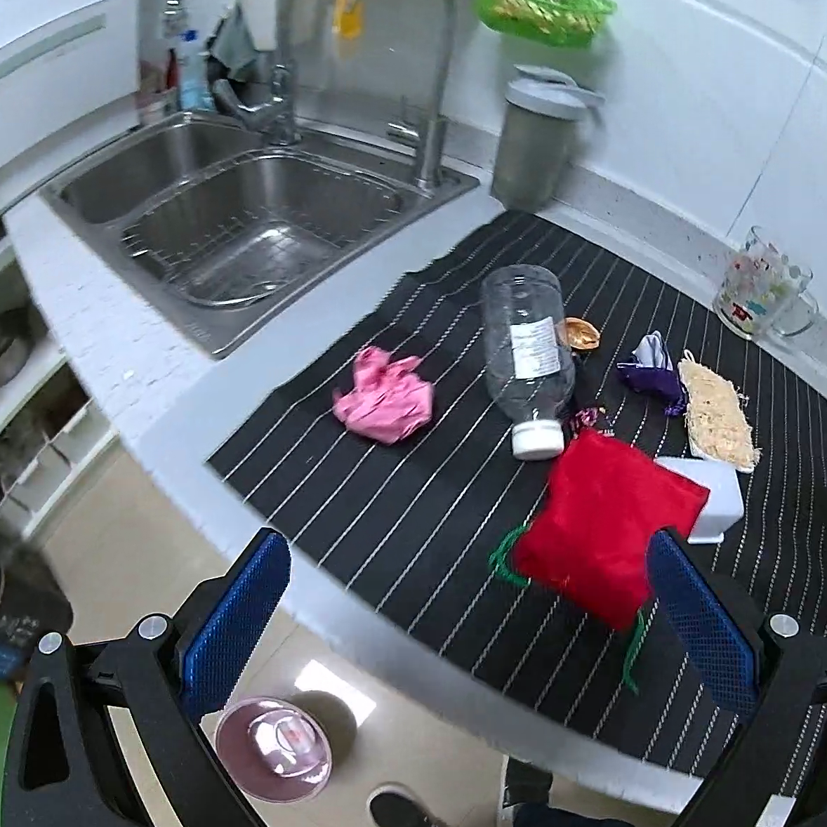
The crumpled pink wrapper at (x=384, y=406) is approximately 50 mm in width.
